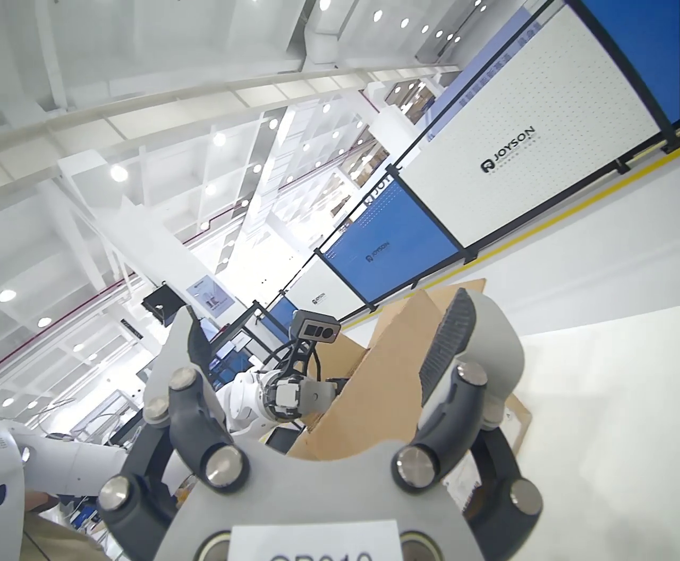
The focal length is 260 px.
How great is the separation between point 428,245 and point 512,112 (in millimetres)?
1256

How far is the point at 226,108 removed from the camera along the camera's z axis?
14.149 ft

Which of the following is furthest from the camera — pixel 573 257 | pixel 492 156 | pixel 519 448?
pixel 492 156

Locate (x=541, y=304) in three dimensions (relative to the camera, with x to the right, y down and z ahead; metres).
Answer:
(1.149, 0.147, 1.326)

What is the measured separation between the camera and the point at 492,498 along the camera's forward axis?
6.6 centimetres

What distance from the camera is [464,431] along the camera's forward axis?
0.062m

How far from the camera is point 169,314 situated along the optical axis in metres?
3.487

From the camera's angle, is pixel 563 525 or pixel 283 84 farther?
pixel 283 84

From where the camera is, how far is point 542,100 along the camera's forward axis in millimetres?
1542

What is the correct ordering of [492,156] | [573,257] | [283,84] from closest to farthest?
1. [573,257]
2. [492,156]
3. [283,84]

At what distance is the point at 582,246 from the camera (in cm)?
137.4

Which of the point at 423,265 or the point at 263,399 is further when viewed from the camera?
the point at 423,265

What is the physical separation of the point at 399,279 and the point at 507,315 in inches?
60.44

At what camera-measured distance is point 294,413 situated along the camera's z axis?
0.312 metres

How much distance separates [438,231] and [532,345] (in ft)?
7.030

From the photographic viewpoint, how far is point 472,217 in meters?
2.255

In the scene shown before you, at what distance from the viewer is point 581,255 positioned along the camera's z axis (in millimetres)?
1327

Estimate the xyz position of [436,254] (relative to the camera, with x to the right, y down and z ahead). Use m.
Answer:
(1.081, -0.226, 2.567)

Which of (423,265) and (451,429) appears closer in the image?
(451,429)

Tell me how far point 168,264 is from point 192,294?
56.7 cm

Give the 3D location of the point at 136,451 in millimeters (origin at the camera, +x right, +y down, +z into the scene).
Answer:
(-56, 51, 72)

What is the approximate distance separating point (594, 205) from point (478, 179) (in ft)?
2.603

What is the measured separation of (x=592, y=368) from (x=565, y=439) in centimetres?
11.3
